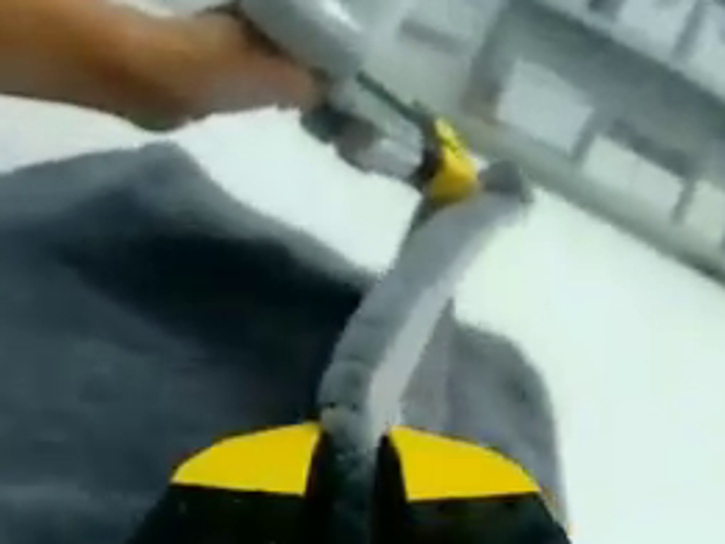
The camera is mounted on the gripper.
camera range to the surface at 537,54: 254 centimetres.
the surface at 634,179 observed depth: 229 centimetres.
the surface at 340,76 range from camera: 27 centimetres.
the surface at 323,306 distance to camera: 36 centimetres.
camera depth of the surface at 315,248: 42 centimetres.
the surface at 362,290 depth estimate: 40 centimetres.
